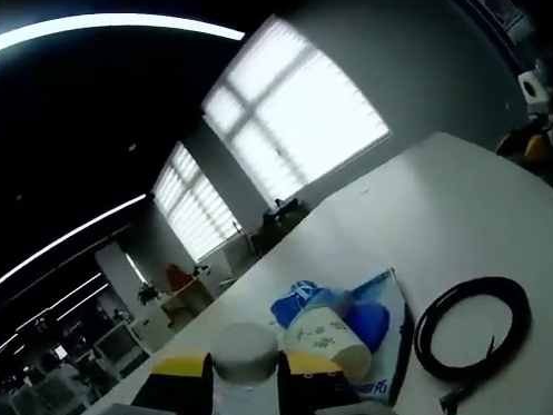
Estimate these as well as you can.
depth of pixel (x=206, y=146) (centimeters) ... 380
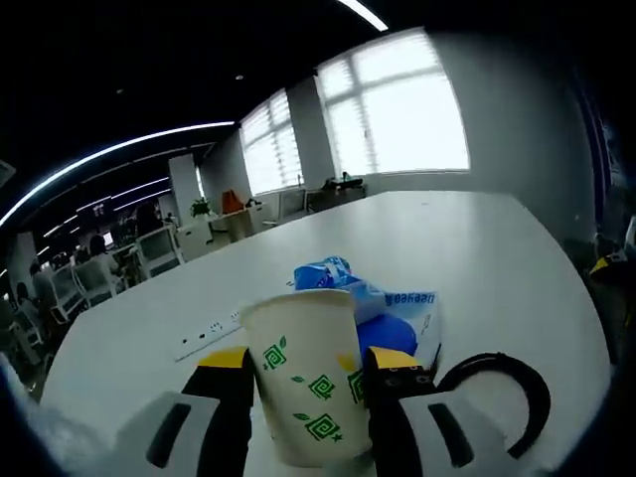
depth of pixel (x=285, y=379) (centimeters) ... 9
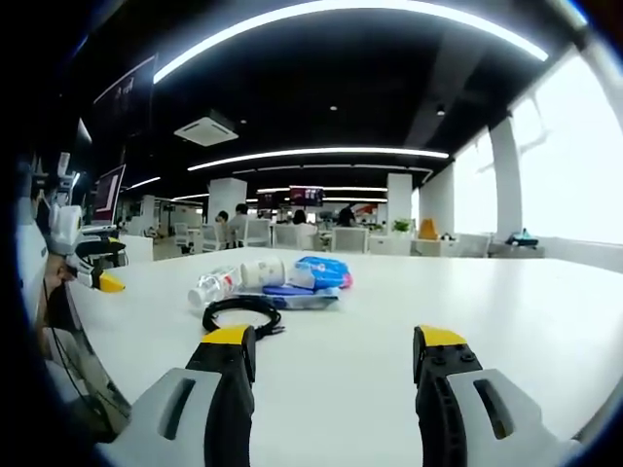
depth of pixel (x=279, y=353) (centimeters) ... 22
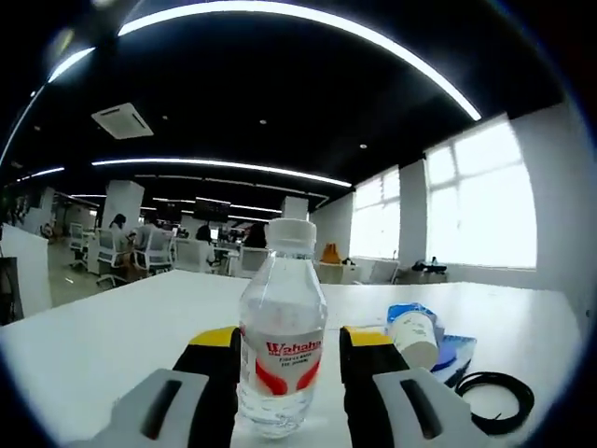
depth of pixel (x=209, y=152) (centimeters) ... 393
